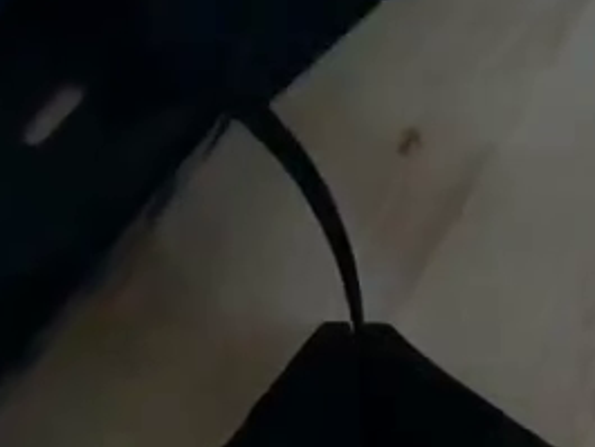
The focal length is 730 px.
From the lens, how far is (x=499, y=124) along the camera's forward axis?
146mm

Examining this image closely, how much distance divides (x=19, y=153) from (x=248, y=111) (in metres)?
0.041

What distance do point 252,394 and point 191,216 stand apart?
3.4cm

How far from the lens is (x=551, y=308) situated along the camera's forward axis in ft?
0.467

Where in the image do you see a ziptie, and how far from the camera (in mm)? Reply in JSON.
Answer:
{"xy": [328, 207], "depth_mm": 137}

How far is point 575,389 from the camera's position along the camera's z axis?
0.141 m

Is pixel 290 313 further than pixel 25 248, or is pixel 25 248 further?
pixel 290 313

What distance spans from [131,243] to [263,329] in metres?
0.028

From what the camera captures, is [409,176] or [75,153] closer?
[75,153]

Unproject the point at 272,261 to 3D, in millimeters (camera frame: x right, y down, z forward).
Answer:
(-5, 7, 134)

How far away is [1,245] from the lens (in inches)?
4.20

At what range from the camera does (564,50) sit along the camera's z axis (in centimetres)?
15.1

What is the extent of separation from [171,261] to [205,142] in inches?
0.87

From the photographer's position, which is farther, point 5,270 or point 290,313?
point 290,313

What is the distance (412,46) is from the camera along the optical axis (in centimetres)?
14.5

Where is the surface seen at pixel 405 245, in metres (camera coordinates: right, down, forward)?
(0.020, 0.004, 0.139)

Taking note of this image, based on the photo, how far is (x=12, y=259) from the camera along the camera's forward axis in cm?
10.9

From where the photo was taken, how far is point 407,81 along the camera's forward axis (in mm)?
144
